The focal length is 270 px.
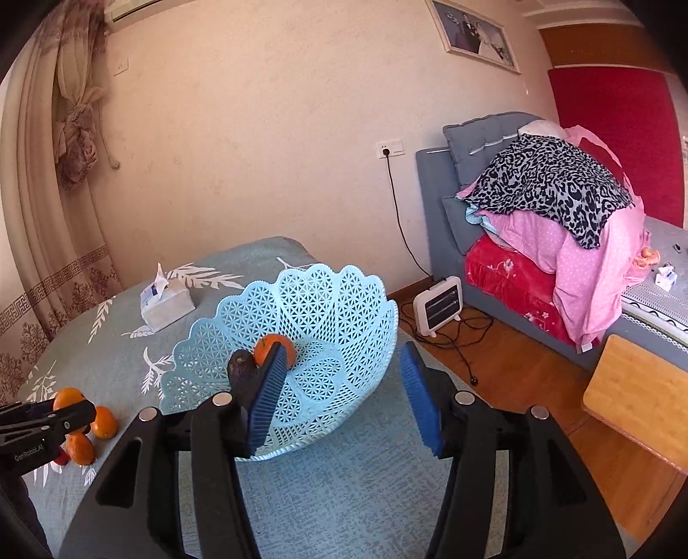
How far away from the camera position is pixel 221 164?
1.033m

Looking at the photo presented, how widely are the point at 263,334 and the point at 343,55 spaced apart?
1.489 meters

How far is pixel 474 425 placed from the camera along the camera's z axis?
0.202ft

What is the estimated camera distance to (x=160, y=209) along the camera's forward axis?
0.977m

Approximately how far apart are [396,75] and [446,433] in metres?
1.697

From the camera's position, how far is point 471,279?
130.1 centimetres

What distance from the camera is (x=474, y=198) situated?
47.19 inches

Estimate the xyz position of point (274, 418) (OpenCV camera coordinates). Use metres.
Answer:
(-0.054, 0.111, 0.191)

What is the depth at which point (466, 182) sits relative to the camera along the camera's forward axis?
1304mm

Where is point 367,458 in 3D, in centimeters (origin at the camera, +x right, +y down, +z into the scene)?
(1.7, 11.4, 14.3)

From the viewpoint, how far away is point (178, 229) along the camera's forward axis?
104.3 cm

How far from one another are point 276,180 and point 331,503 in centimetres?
124.0

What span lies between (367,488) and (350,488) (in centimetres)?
1.1

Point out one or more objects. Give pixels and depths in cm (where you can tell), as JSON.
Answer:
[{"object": "small white heater", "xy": [438, 309], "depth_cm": 128.7}, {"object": "wooden stool", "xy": [636, 391]}, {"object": "dark fruit", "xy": [241, 365], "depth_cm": 21.5}]

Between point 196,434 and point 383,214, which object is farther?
point 383,214

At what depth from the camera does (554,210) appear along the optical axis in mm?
747

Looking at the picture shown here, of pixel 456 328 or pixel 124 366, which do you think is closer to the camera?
pixel 124 366

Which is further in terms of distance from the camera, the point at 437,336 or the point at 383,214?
the point at 383,214
